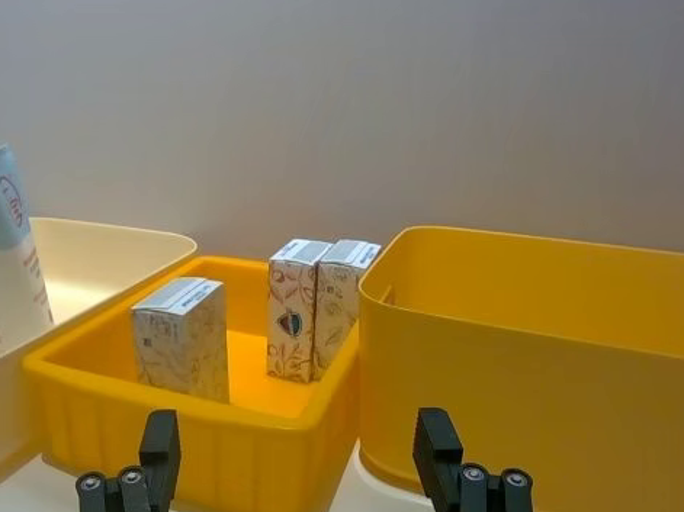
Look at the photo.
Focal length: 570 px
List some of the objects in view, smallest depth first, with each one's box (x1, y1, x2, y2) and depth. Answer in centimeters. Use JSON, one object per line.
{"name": "small patterned box", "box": [132, 277, 229, 402], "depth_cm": 32.2}
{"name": "small patterned box", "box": [314, 239, 380, 379], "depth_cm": 41.2}
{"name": "small patterned box", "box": [267, 239, 331, 383], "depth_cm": 41.9}

